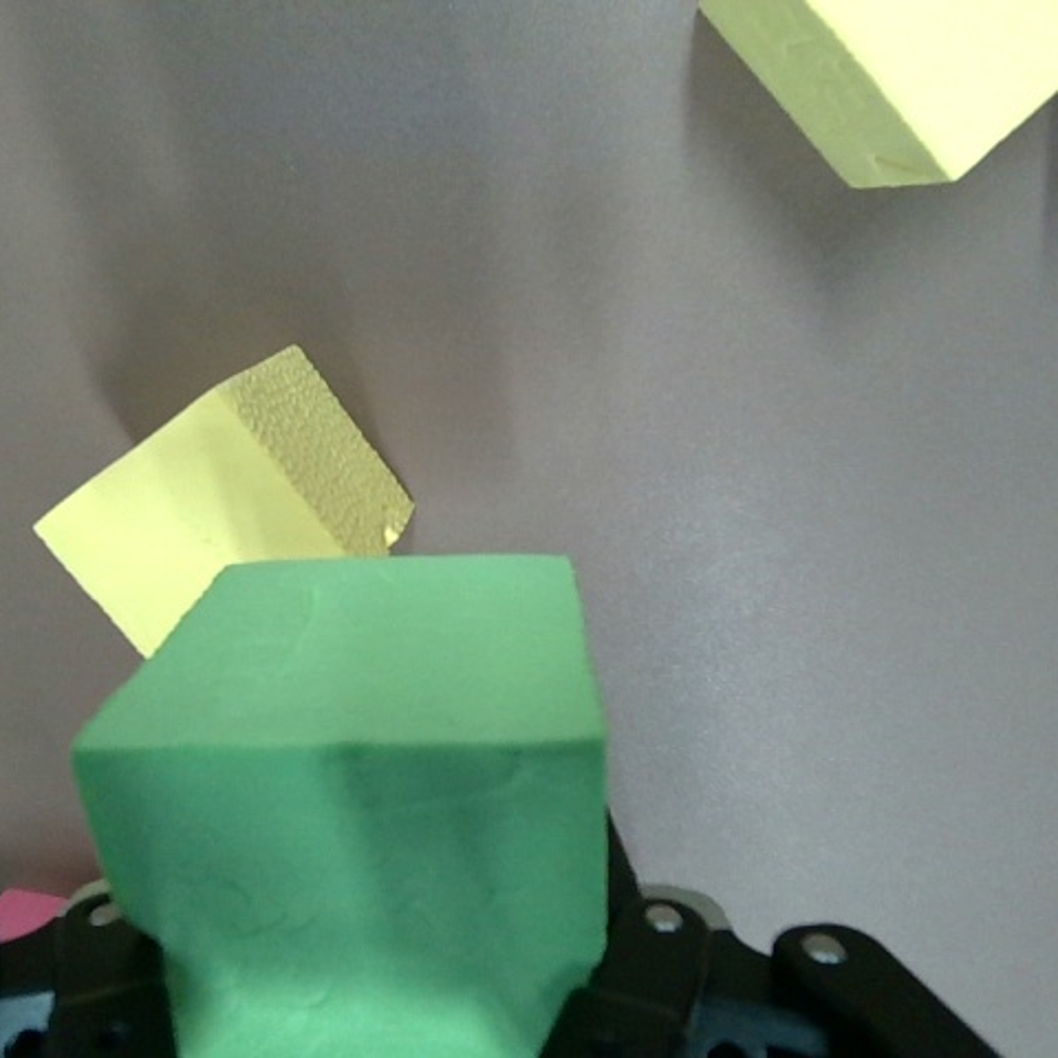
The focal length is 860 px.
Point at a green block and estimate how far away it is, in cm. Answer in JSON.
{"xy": [351, 805], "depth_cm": 9.4}
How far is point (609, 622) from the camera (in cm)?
26.5
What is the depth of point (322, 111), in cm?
22.1
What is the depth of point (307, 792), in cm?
9.3
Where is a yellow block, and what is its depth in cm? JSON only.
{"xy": [221, 519], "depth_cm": 20.0}
